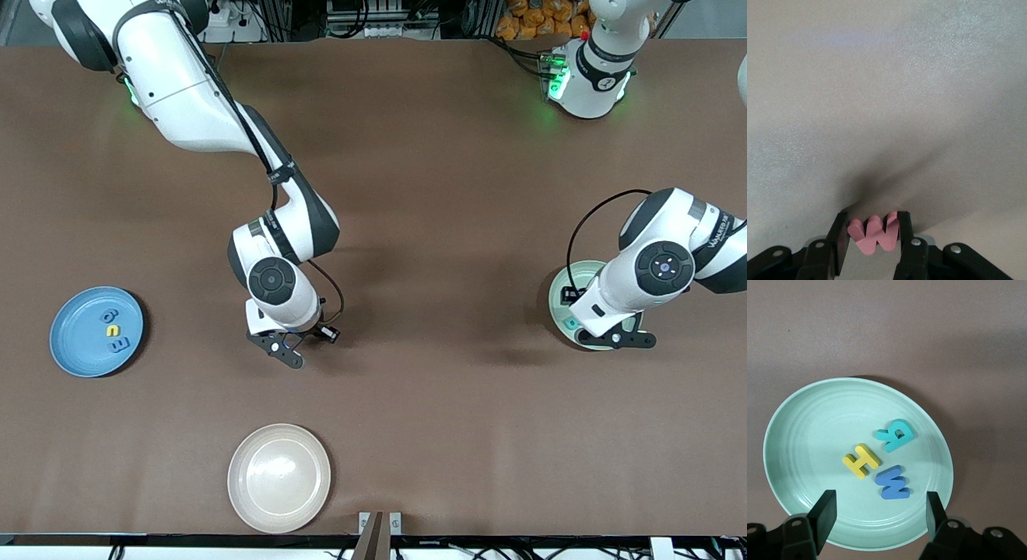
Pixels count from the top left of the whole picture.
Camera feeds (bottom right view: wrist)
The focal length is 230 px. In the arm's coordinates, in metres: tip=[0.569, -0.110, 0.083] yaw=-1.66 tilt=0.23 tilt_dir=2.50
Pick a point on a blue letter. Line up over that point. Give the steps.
Blue letter: at (894, 483)
Going straight down, the gripper lands at: (895, 458)
Offset right in the image ≈ -0.001 m
Offset up in the image ≈ -0.027 m
Image right, in the arm's axes = (cos(yaw), sin(yaw)) = (cos(-1.66), sin(-1.66)) = (-0.089, -0.996)
Image up, in the arm's axes = (-sin(yaw), cos(yaw)) = (0.996, -0.089)
Move = offset right * image right + offset up * image up = -0.001 * (-0.089, -0.996) + (-0.027) * (0.996, -0.089) = (-0.027, 0.003) m
New position = tip + move = (0.569, -0.110) + (-0.027, 0.003) = (0.542, -0.107) m
Length of the move = sqrt((-0.027)^2 + 0.003^2) = 0.027 m
Already lined up (within 0.02 m)? 0.027 >= 0.02, so no
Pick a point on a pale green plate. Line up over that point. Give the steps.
Pale green plate: at (800, 455)
Going straight down, the gripper lands at: (895, 458)
Offset right in the image ≈ -0.109 m
Offset up in the image ≈ -0.001 m
Image right, in the arm's axes = (cos(yaw), sin(yaw)) = (cos(-1.66), sin(-1.66)) = (-0.089, -0.996)
Image up, in the arm's axes = (-sin(yaw), cos(yaw)) = (0.996, -0.089)
Move = offset right * image right + offset up * image up = -0.109 * (-0.089, -0.996) + (-0.001) * (0.996, -0.089) = (0.009, 0.109) m
New position = tip + move = (0.569, -0.110) + (0.009, 0.109) = (0.578, -0.001) m
Length of the move = sqrt(0.009^2 + 0.109^2) = 0.109 m
Already lined up (within 0.02 m)? 0.109 >= 0.02, so no
